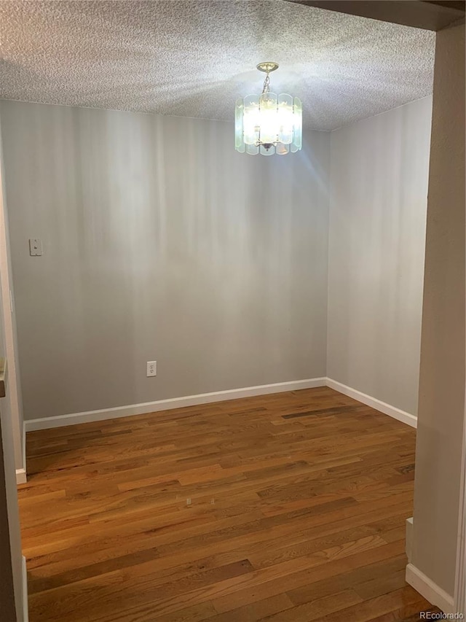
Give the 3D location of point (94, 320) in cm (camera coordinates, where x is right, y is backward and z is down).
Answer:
(-100, -340, 7)

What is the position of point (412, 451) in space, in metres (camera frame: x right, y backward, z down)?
(1.11, -2.93, 0.86)

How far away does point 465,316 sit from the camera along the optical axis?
4.84 feet

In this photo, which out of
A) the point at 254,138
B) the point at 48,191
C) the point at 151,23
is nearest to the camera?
the point at 151,23

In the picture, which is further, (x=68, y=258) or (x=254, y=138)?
(x=68, y=258)

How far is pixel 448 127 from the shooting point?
1.51m

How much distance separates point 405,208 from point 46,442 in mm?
2899

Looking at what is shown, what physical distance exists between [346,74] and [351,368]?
227 centimetres

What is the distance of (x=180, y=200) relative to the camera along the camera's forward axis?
3.54 meters

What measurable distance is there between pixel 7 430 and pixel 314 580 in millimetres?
1274

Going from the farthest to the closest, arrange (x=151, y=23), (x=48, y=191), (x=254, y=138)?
(x=48, y=191), (x=254, y=138), (x=151, y=23)

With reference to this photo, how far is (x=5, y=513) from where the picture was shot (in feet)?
3.85

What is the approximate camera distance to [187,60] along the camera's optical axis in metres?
2.33

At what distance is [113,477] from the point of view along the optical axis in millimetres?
2646

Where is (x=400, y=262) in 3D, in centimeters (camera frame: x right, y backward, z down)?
(119, -337, -34)

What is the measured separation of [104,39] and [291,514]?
2.33 m

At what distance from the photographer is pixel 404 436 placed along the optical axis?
10.3ft

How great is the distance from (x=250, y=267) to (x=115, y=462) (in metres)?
1.81

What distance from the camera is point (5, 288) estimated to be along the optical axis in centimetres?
245

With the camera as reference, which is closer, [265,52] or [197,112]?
[265,52]

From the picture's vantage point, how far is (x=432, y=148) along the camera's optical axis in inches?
62.6

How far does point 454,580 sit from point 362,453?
1.34m
